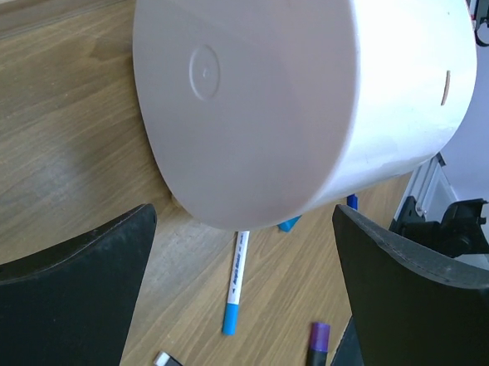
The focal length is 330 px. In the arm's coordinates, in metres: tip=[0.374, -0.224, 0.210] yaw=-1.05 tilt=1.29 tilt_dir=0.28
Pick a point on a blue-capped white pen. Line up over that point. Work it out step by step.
Blue-capped white pen: pixel (239, 261)
Spot straight below the gripper: (116, 245)
Gap right in the picture ≈ 0.130 m
Gap up in the picture ≈ -0.010 m
Picture right, in the arm's axes = (cos(yaw), sin(yaw)) = (cos(-1.05), sin(-1.05)) = (0.498, -0.867)
Picture up, in the arm's axes = (-sin(yaw), cos(yaw)) = (0.867, 0.498)
Move = gap right × picture right + gap up × picture up = 0.130 × (0.498, -0.867) + (-0.010) × (0.867, 0.498) = (0.056, -0.118) m
New position = tip + move = (0.374, -0.224) + (0.056, -0.118) = (0.430, -0.342) m
Length of the move = √(0.056² + (-0.118)²) = 0.131 m
Lined up before the move (within 0.02 m)? 0.131 ≥ 0.02, so no
